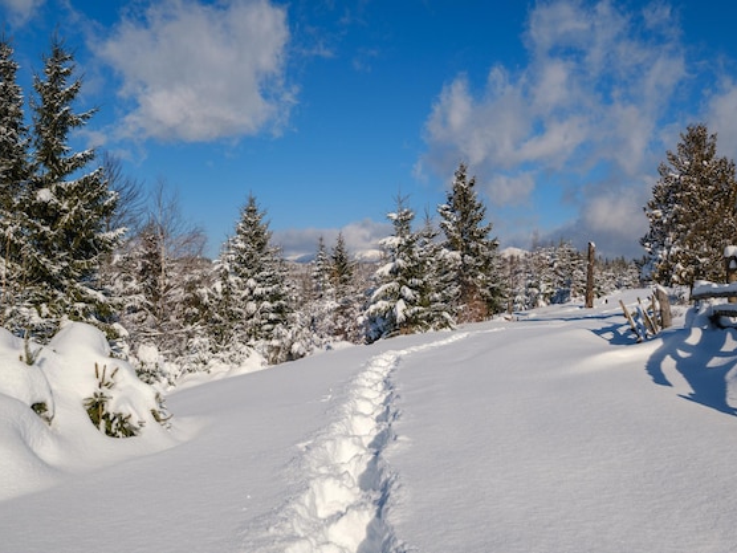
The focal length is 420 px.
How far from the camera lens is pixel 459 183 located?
30164 millimetres

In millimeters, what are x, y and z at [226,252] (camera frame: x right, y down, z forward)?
(-7973, -1337, 23702)

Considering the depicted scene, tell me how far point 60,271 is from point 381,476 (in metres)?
12.2

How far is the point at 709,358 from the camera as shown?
645cm

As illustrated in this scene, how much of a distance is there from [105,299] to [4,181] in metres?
4.37

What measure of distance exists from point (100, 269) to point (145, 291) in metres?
6.19

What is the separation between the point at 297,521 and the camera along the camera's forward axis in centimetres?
332

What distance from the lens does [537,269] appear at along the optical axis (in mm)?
52079

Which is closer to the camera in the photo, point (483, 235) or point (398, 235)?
point (398, 235)

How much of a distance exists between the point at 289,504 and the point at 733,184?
2878 cm

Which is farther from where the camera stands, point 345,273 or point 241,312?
point 345,273

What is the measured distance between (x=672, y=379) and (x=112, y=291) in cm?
1495

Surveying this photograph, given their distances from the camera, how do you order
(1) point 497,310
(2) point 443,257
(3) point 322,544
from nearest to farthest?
(3) point 322,544 < (2) point 443,257 < (1) point 497,310

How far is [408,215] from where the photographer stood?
22.8 meters

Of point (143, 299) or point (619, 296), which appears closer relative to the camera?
point (143, 299)

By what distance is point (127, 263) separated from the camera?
61.0ft

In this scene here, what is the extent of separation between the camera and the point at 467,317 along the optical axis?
2919cm

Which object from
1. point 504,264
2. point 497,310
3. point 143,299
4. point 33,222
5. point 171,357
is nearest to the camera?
point 33,222

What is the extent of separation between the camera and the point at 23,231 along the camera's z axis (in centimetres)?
1176

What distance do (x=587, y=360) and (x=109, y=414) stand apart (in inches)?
297

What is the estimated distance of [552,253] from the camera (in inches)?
2077

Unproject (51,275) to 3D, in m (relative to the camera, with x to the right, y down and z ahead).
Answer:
(-9.01, -0.04, 12.03)

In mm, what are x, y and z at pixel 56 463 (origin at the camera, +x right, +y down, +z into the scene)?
(-3118, 1869, 4234)
